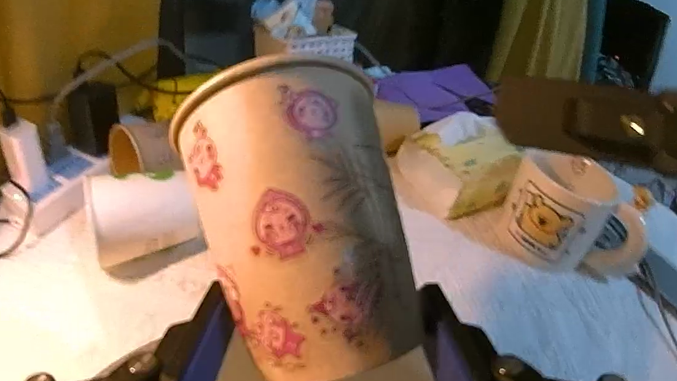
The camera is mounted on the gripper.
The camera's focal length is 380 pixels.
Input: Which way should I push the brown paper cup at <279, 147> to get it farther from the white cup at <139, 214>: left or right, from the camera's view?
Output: right
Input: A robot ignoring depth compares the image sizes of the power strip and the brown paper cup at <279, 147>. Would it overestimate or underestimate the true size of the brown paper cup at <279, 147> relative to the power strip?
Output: overestimate
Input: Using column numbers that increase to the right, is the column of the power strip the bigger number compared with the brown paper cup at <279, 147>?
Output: no
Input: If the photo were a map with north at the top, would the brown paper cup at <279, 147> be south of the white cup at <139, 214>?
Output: no
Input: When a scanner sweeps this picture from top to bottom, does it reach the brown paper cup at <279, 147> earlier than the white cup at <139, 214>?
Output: yes
